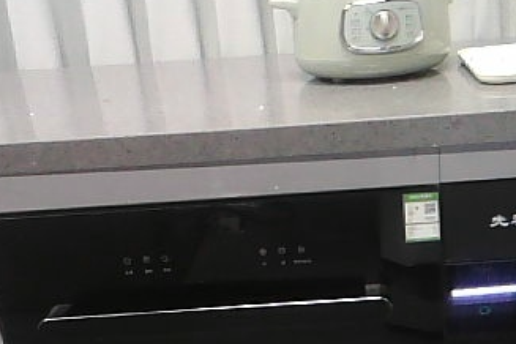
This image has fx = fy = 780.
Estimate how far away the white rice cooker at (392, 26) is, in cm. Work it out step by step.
True size ≈ 23.1 cm
Endpoints: (294, 32), (448, 24)
Apparent size = √((448 - 294)² + (32 - 24)²) = 154 px
Distance = focal length · true size / apparent size = 780 · 23.1 / 154 = 117.0 cm
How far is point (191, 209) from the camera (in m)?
0.983
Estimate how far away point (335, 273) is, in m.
1.012
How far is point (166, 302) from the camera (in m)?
1.024
